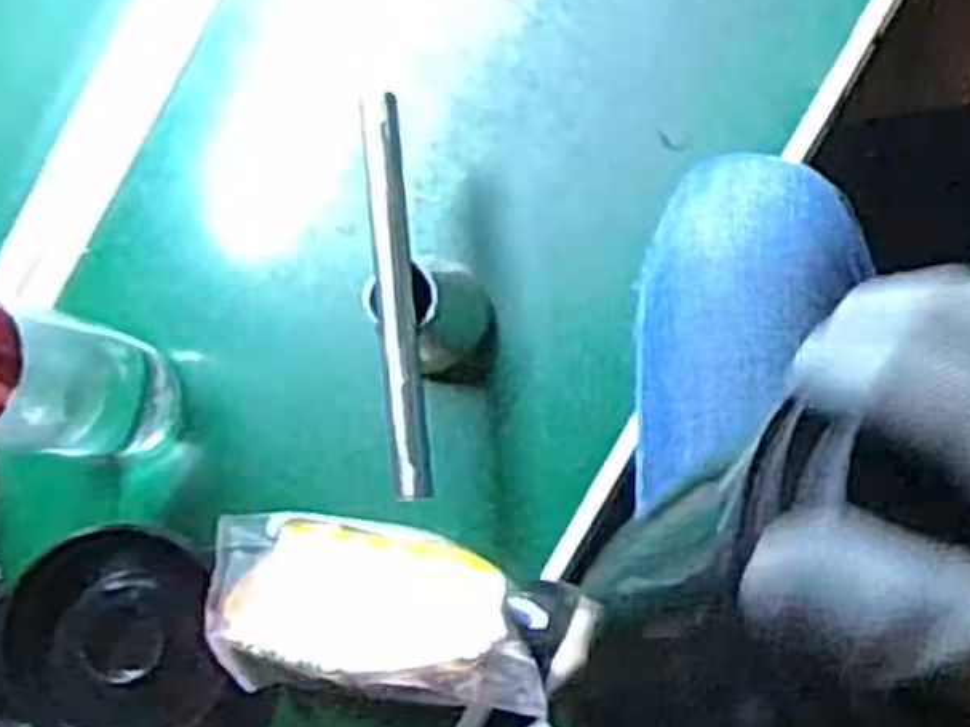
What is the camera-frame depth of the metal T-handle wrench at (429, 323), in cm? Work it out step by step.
Edge pixels: (370, 95), (429, 499)
Physical size across the line of sight ≈ 20.8 cm
Size in pixels = sqrt((429 - 370)^2 + (499 - 95)^2) = 408 px
Focal length ≈ 1200 px
Depth = focal length * physical size / size in pixels = 1200 * 20.8 / 408 = 61.2 cm
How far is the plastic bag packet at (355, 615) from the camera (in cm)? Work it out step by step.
Edge pixels: (210, 584), (530, 613)
Physical size across the line of sight ≈ 16.5 cm
Size in pixels = sqrt((530 - 210)^2 + (613 - 584)^2) = 321 px
Depth = focal length * physical size / size in pixels = 1200 * 16.5 / 321 = 61.7 cm
